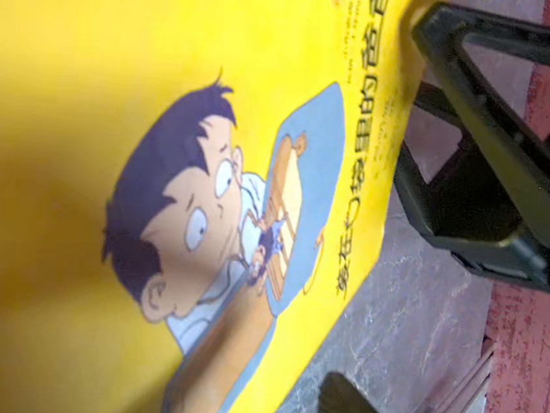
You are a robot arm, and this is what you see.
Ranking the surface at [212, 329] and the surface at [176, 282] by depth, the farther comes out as the surface at [212, 329].
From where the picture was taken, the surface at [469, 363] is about 607 mm away.
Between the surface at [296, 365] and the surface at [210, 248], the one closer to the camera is the surface at [210, 248].
